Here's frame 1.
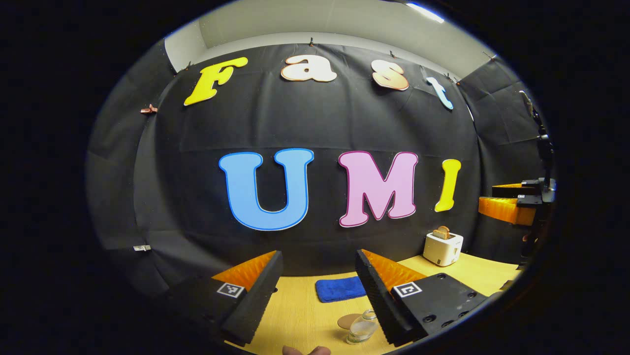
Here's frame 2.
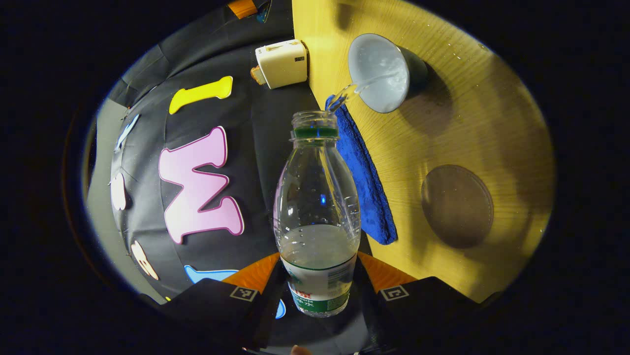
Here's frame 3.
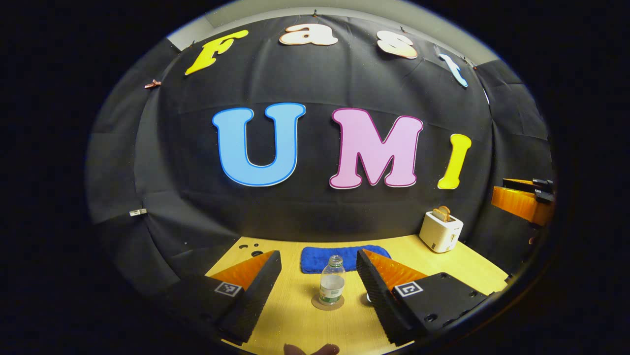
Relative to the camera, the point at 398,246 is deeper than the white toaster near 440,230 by 114 mm.
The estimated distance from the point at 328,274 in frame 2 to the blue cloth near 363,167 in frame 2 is 224 mm.
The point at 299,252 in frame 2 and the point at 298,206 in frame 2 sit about 34 mm from each other.
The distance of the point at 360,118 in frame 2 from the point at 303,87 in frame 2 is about 411 mm.
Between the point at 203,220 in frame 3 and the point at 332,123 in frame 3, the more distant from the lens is the point at 203,220 in frame 3.
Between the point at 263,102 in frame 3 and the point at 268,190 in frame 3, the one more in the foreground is the point at 263,102 in frame 3.
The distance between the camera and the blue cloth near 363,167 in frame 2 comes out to 278 mm.
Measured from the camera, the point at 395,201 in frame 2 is 225 mm away.
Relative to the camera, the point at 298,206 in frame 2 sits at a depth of 91 mm.
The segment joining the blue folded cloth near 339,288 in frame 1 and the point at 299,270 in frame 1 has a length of 191 mm.
